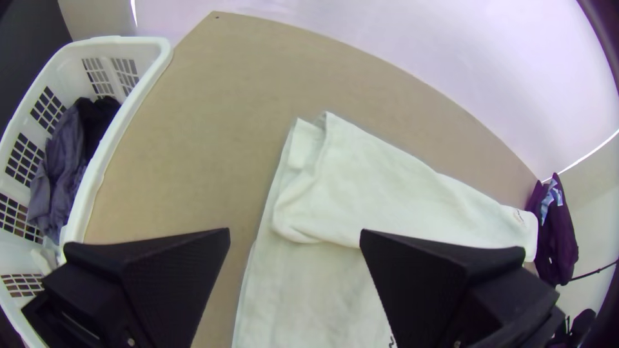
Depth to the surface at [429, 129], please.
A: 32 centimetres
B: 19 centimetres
A
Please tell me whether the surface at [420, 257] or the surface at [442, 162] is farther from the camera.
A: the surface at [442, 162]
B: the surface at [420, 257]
A
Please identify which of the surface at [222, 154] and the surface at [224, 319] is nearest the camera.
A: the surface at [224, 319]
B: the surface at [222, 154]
A
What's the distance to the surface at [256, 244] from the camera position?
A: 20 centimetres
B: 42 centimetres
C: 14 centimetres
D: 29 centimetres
A
